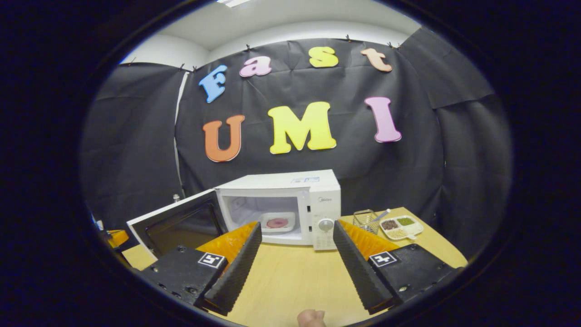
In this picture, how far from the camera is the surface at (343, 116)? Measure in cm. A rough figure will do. About 69cm.
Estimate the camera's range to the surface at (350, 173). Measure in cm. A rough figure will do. About 69cm.
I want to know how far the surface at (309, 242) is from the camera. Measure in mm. About 404mm.
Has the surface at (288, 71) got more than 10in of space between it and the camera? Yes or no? Yes.
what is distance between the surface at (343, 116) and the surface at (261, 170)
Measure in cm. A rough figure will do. About 55cm.
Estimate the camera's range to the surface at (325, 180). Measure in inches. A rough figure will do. About 19in.
